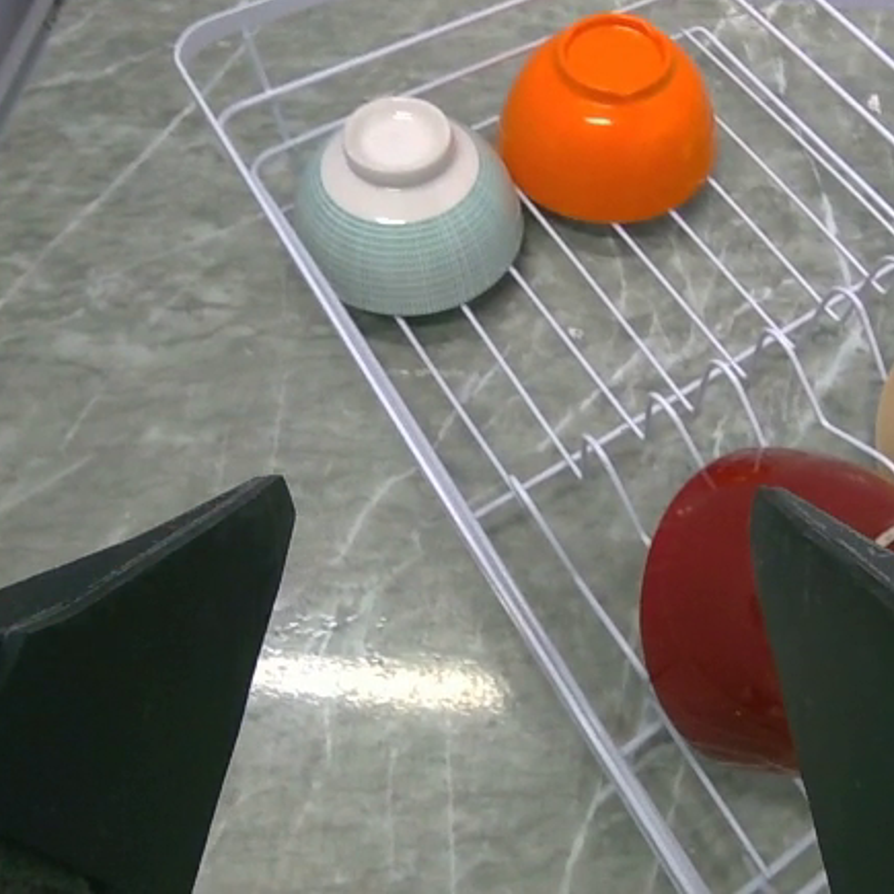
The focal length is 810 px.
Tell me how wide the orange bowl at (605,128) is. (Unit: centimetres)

The orange bowl at (605,128): about 10.3 cm.

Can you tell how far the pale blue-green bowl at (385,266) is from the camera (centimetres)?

Its depth is about 35.5 cm.

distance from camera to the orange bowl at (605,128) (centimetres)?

About 37.7 cm from the camera.

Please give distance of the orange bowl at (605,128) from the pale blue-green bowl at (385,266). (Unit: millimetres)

Straight line: 122 mm.

